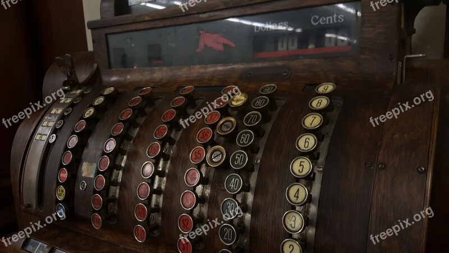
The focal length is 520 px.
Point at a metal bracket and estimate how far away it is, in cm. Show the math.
Location: (68, 71)
Edges: (64, 55), (73, 86)
Apparent size = √((73 − 64)² + (86 − 55)²) = 32 px
Real size ≈ 5.5 cm
Distance from the camera = focal length × real size ÷ apparent size = 520 × 5.5 ÷ 32 = 89.4 cm
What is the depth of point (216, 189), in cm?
62.2
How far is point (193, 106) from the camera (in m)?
0.717
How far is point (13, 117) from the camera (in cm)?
111.5
